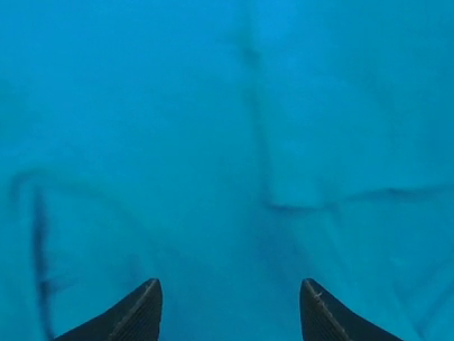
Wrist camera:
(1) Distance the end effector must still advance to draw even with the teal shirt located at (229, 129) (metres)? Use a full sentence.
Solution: Along the tool axis, the teal shirt located at (229, 129) sits beyond the tool tip by 0.110 m.
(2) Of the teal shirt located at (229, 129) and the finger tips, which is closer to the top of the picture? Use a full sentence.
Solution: The teal shirt located at (229, 129) is closer to the top edge than the finger tips.
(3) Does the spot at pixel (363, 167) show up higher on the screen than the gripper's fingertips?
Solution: Yes.
